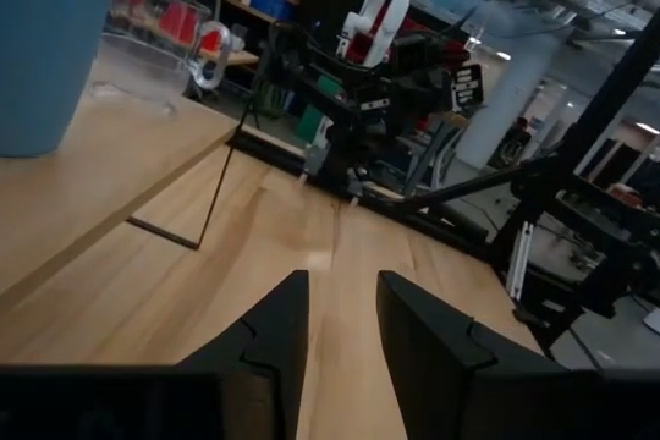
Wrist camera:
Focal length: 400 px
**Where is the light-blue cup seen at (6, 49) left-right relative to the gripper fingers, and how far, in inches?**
5.1 in left

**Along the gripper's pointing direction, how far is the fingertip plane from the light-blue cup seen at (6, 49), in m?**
0.070 m

